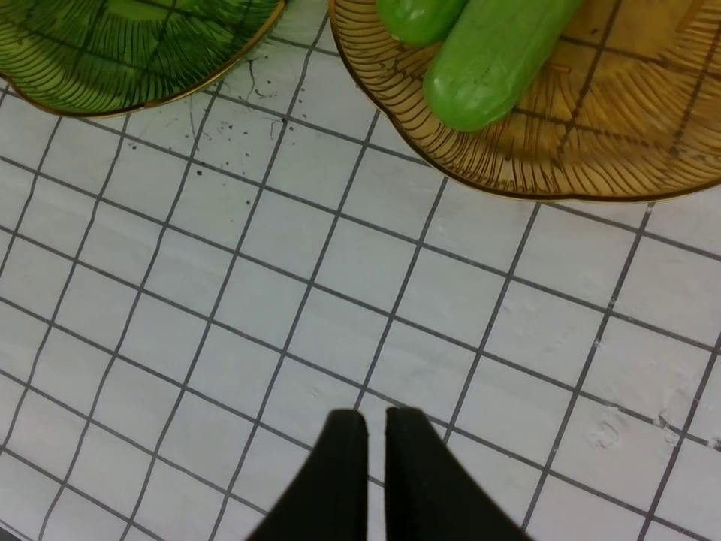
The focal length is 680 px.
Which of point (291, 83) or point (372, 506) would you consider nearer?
point (372, 506)

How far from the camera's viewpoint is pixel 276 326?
37.1 centimetres

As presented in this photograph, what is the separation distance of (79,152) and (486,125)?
0.247 meters

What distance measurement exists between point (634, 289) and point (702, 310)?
31 millimetres

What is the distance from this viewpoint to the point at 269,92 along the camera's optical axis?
1.275 feet

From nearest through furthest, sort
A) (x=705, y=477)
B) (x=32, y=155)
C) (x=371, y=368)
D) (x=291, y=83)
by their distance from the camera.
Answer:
1. (x=705, y=477)
2. (x=371, y=368)
3. (x=291, y=83)
4. (x=32, y=155)

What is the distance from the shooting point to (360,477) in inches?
3.61

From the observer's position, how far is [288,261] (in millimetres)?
374

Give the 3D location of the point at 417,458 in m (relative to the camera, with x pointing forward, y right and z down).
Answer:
(0.095, 0.008, 0.026)

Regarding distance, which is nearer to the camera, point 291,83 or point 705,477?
point 705,477

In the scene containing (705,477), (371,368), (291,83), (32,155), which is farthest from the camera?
(32,155)

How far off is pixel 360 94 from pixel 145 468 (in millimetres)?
240

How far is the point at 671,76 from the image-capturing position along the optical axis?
33.4 centimetres

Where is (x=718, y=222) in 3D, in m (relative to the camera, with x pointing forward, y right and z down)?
(0.322, 0.167, -0.022)

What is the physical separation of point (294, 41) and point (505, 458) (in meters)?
0.253

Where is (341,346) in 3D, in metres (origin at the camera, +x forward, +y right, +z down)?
(0.362, -0.010, 0.040)

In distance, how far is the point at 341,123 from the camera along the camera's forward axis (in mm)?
377

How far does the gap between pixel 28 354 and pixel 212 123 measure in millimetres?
178

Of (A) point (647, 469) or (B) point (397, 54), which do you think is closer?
(A) point (647, 469)

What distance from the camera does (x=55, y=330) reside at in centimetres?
40.6

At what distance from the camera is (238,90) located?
1.290 ft

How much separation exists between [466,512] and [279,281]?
29.9 centimetres

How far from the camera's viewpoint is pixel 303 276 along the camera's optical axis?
14.61 inches
